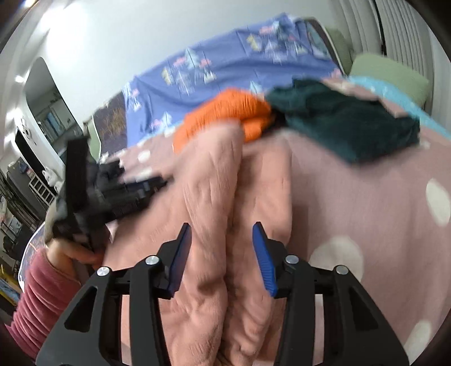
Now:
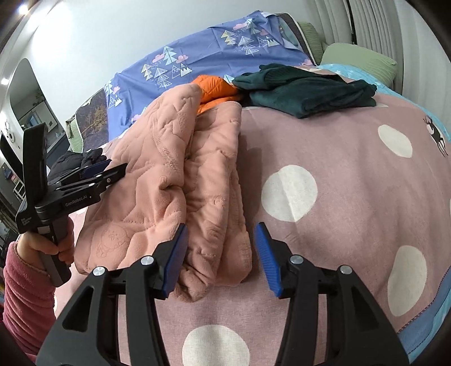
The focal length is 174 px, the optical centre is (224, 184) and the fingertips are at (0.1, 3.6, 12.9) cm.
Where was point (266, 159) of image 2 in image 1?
[313, 222]
